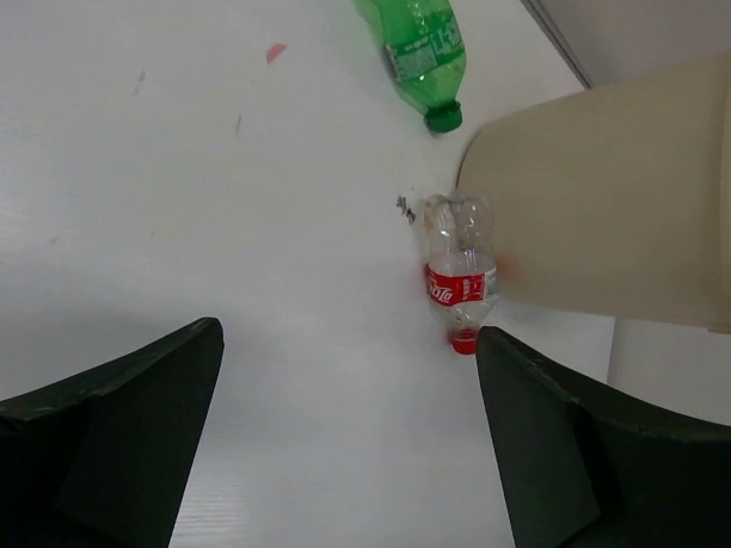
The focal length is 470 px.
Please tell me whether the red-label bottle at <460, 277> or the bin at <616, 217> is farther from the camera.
The red-label bottle.

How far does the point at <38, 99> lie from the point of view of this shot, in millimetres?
237 mm.

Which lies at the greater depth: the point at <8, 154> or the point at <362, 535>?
The point at <362, 535>.

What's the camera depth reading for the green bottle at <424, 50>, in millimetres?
375 mm.

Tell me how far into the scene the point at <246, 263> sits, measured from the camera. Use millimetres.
319 mm.

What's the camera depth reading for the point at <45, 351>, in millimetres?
241 mm.

